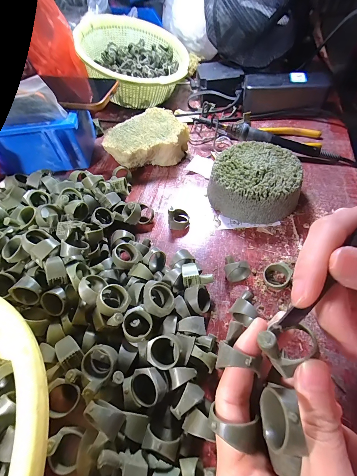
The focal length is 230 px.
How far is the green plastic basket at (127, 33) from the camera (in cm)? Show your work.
Edge pixels: (78, 56), (189, 56)
Real span: about 20.6 cm
Apparent span = 189 - 78 = 111 px
Distance = focal length * real span / apparent span = 230 * 20.6 / 111 = 42.7 cm
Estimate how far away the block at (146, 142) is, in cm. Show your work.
Edge pixels: (103, 138), (189, 138)
Real span: about 13.2 cm
Apparent span = 189 - 103 = 86 px
Distance = focal length * real span / apparent span = 230 * 13.2 / 86 = 35.3 cm
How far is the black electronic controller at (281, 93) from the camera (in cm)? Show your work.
Edge pixels: (243, 94), (329, 91)
Real span: about 14.4 cm
Apparent span = sqrt((329 - 243)^2 + (94 - 91)^2) = 86 px
Distance = focal length * real span / apparent span = 230 * 14.4 / 86 = 38.5 cm
